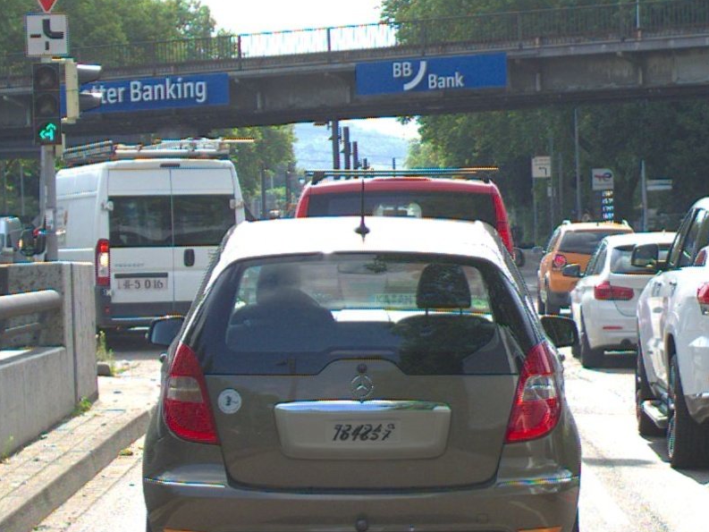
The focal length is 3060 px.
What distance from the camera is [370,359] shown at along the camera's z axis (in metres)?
12.2

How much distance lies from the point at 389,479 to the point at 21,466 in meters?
6.10

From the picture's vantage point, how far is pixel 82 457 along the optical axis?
18537 millimetres

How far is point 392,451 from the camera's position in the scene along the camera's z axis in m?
12.3

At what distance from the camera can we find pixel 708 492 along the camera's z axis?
17904mm

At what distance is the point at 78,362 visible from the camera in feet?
69.7

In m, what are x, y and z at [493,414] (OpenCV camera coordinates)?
(0.56, 0.59, 12.21)

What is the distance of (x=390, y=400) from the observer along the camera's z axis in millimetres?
12190

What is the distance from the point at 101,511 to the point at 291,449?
174 inches

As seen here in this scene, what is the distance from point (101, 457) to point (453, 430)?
6.62m

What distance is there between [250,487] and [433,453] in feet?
2.43

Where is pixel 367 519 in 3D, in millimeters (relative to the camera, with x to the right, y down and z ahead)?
(53, 995, 12105)

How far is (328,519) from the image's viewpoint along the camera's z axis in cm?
1215

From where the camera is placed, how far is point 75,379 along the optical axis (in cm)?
2088

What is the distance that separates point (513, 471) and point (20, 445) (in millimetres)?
6442

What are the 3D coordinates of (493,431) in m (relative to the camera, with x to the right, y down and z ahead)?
(0.56, 0.65, 12.19)

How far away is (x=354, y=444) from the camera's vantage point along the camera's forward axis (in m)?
12.3

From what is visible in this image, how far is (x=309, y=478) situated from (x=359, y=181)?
12049 mm
